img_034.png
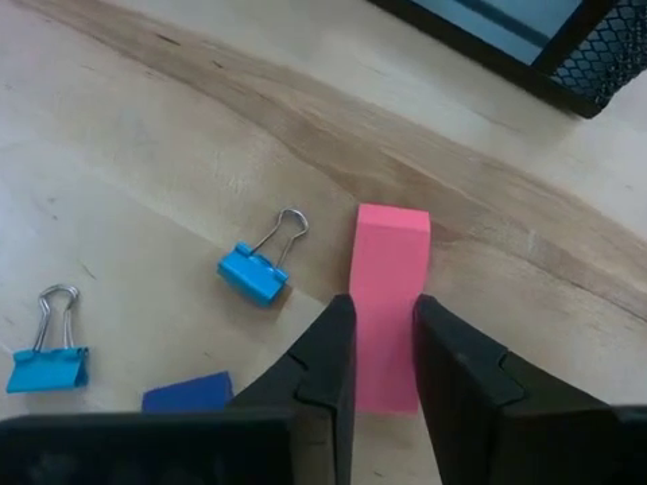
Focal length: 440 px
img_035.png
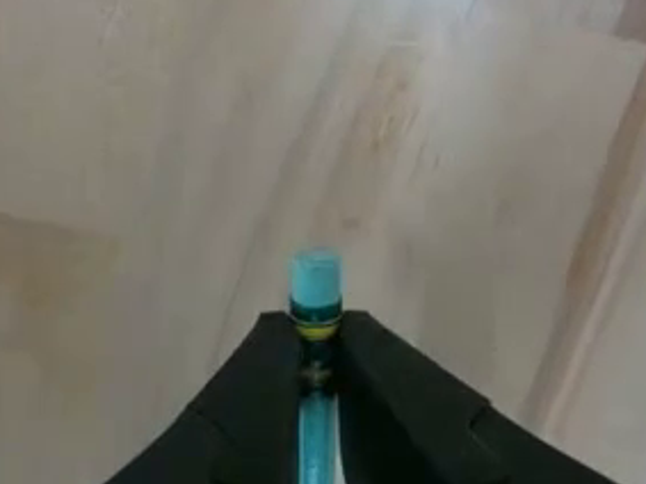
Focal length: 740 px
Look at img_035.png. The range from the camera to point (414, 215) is 12.2 cm.
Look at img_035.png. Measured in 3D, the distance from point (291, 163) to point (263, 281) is 2.1 cm.
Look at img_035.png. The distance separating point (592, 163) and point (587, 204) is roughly 0.7 cm.
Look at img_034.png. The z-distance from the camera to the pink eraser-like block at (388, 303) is 10.5 cm.
